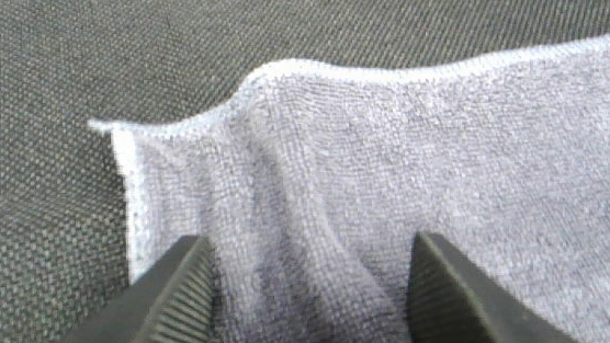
<question>Move the jaws to point at the greyish-lavender towel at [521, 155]: how far each way, in centimetres? Use signs: + is right and up.</question>
<answer>(6.0, 1.3)</answer>
<question>gripper pushed 6.9 cm where it points... still short of the greyish-lavender towel? True or false?</question>
<answer>False</answer>
